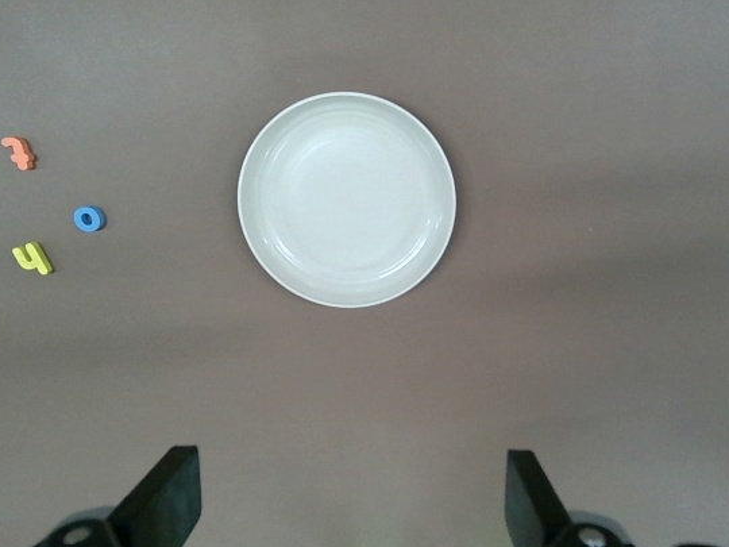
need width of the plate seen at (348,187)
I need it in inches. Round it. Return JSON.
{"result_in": 8}
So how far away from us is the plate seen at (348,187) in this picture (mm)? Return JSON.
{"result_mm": 488}
